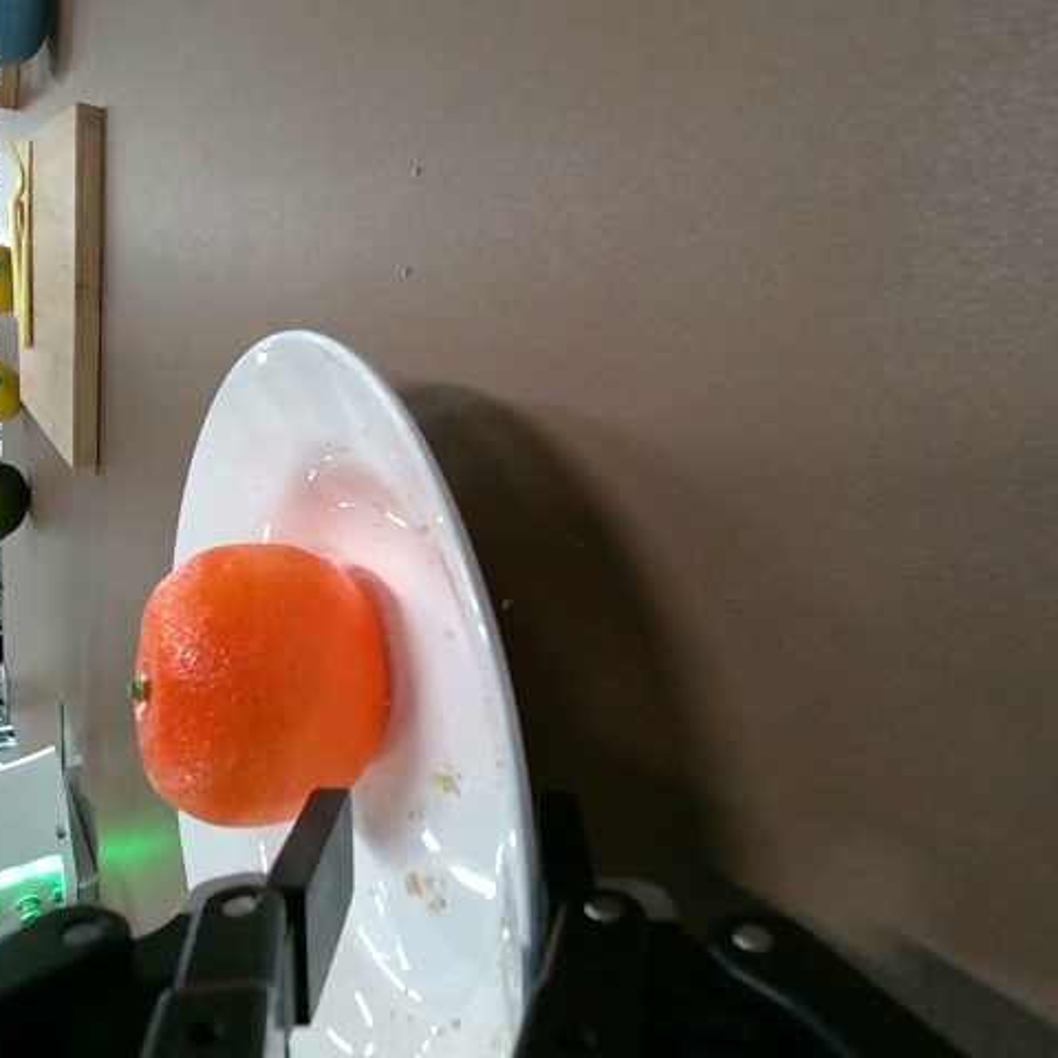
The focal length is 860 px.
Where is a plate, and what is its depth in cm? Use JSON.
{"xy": [311, 457], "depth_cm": 22.5}
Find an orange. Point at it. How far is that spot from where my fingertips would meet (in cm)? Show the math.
Where the fingertips would meet: at (445, 843), depth ~ 16.4 cm
Orange: at (263, 666), depth ~ 19.0 cm
Ahead = object depth - fingertip depth = 19.0 - 16.4 = 2.6 cm
Right of the fingertips ~ -4.2 cm
Down from the fingertips ~ -3.0 cm
Straight-line distance = sqrt(ahead**2 + right**2 + down**2) = sqrt(2.6**2 + (-4.2)**2 + (-3.0)**2) = 5.8 cm
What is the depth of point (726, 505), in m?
0.142
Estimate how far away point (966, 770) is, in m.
0.110
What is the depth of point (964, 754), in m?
0.111
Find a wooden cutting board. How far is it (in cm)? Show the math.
Position in the image: (67, 148)
Edges: (58, 448), (65, 111)
Apparent size = sqrt((65 - 58)**2 + (448 - 111)**2) = 337 px
True size ~ 23.7 cm
Depth = focal length * true size / apparent size = 860 * 23.7 / 337 = 60.5 cm
